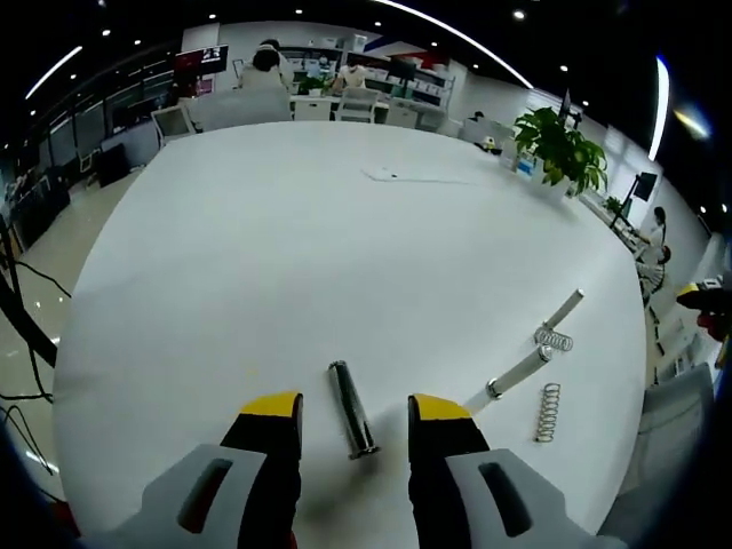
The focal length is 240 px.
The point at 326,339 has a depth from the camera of 16 cm.
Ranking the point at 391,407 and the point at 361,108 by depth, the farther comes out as the point at 361,108.
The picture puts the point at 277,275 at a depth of 19 cm.
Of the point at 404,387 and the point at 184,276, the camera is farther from the point at 184,276.
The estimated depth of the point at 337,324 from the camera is 17 cm.
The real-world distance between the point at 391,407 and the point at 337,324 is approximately 7 cm.
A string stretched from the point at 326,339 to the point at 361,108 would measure 303 cm.
